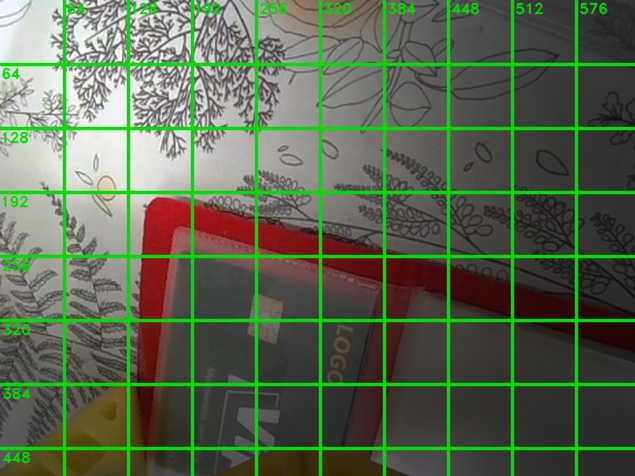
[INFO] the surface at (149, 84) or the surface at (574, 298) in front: The surface at (574, 298)
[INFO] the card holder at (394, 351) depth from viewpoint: 12 cm
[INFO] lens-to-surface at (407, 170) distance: 12 cm
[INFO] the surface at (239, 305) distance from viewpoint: 13 cm
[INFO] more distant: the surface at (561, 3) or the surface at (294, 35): The surface at (294, 35)
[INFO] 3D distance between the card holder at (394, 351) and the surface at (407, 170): 4 cm
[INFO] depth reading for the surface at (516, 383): 11 cm
